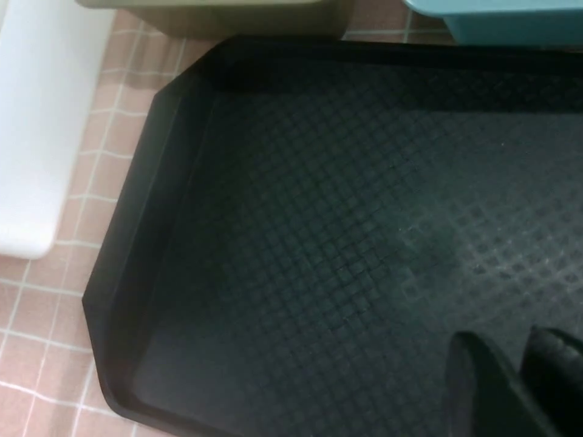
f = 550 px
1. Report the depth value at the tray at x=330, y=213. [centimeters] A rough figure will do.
40
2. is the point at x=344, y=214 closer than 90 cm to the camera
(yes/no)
yes
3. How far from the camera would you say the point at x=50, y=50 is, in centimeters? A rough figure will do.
44
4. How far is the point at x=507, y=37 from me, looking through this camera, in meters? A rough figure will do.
0.37
